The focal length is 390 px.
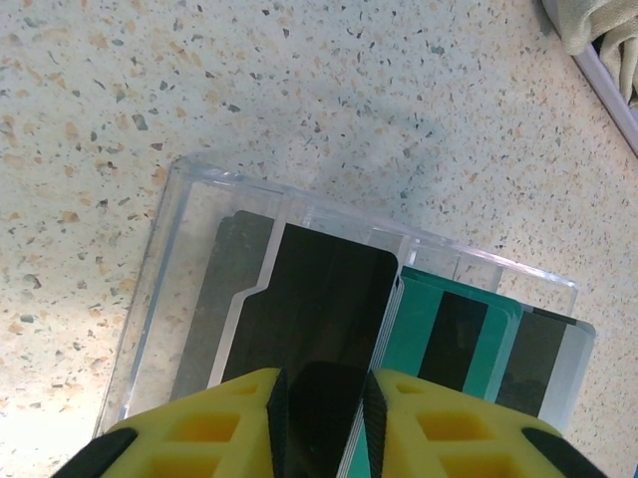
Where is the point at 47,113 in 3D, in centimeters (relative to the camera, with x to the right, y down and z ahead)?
(-7.0, -3.4, 9.9)

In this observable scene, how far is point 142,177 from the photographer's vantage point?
0.113 metres

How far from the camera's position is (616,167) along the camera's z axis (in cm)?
25.3

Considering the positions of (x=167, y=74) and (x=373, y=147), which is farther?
(x=373, y=147)

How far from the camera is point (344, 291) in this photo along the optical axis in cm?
9.3

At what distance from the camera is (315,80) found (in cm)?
13.5

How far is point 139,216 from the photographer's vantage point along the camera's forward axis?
115mm

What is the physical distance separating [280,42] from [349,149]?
0.044 m

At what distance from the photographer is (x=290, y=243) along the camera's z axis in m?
0.093

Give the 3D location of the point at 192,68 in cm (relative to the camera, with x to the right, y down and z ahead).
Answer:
(-3.8, -5.2, 11.5)

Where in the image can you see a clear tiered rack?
[198, 259]

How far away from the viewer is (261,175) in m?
0.132

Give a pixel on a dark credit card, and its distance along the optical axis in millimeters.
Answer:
(319,299), 93 millimeters

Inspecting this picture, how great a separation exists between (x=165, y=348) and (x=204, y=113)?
0.075 meters

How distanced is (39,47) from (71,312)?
7.0 cm

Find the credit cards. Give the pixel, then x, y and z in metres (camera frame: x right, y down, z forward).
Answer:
[443, 335], at (0.034, 0.026, 0.108)

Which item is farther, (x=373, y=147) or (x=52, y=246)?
(x=373, y=147)

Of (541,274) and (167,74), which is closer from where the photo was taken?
(167,74)

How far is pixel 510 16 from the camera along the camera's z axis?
179 mm

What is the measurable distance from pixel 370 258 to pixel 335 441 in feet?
0.149
